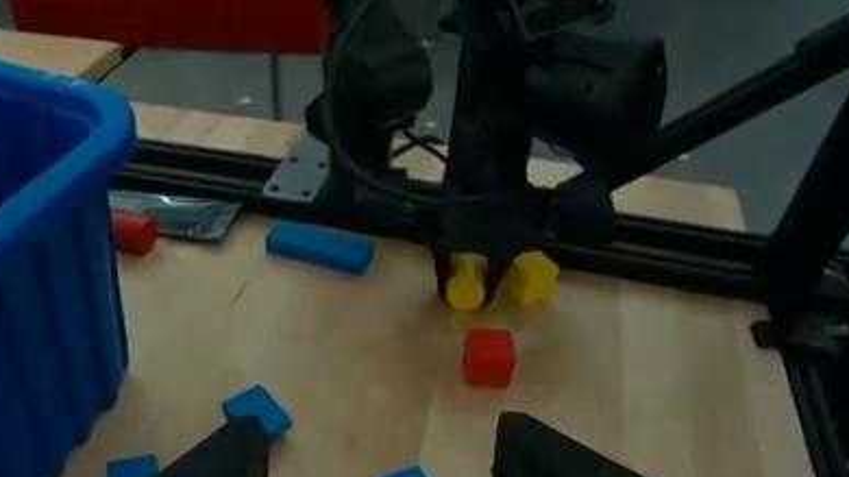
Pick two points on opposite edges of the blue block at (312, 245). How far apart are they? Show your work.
Physical size ≈ 9.4 cm
Edge pixels: (267, 234), (371, 260)
Apparent size = √((371 − 267)² + (260 − 234)²) = 107 px
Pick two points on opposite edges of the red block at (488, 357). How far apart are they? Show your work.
Physical size ≈ 4.0 cm
Edge pixels: (488, 329), (488, 386)
Apparent size = 386 − 329 = 57 px
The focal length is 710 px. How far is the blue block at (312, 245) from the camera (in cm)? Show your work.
Depth = focal length × physical size ÷ apparent size = 710 × 9.4 ÷ 107 = 62.4 cm
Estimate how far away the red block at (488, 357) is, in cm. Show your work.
Depth = focal length × physical size ÷ apparent size = 710 × 4.0 ÷ 57 = 49.8 cm
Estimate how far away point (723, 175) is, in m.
2.197
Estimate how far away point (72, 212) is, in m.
0.345
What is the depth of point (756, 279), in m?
0.569
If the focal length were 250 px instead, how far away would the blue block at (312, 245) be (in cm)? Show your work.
Depth = focal length × physical size ÷ apparent size = 250 × 9.4 ÷ 107 = 22.0 cm
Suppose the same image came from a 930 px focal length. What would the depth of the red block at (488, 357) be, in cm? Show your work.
Depth = focal length × physical size ÷ apparent size = 930 × 4.0 ÷ 57 = 65.3 cm
